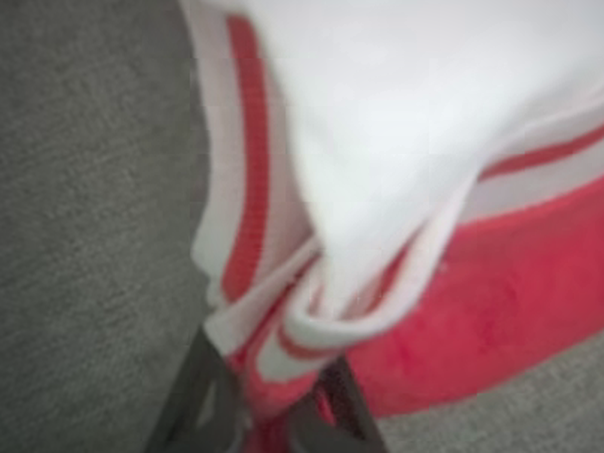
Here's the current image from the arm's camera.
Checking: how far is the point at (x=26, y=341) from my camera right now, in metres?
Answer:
It's roughly 0.106 metres from the lens.
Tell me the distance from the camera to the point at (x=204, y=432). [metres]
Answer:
Around 0.080 metres.
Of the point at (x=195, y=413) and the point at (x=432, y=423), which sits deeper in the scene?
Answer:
The farther one is the point at (x=432, y=423).
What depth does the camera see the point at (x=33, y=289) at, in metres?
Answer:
Depth: 0.107 metres.
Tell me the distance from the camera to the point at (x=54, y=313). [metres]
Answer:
0.107 metres.
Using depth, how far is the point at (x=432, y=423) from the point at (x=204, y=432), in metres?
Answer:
That's roughly 0.055 metres.
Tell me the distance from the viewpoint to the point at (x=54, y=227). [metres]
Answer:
About 0.108 metres.
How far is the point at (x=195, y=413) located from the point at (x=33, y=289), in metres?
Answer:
They're about 0.038 metres apart.
